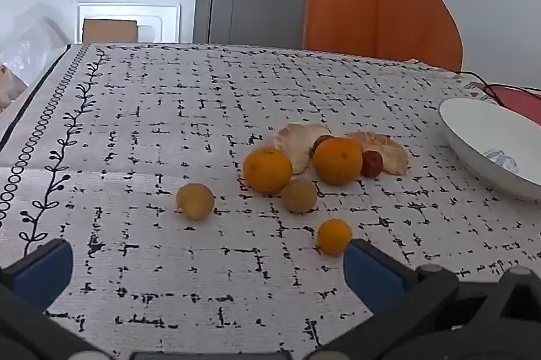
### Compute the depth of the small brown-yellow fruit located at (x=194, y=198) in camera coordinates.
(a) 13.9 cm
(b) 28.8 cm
(b) 28.8 cm

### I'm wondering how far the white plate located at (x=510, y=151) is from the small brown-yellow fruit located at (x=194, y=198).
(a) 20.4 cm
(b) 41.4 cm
(b) 41.4 cm

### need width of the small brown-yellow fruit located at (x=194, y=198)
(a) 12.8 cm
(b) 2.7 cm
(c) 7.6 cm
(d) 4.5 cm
(b) 2.7 cm

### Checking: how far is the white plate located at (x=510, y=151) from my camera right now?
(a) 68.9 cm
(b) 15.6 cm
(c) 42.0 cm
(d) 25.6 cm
(c) 42.0 cm

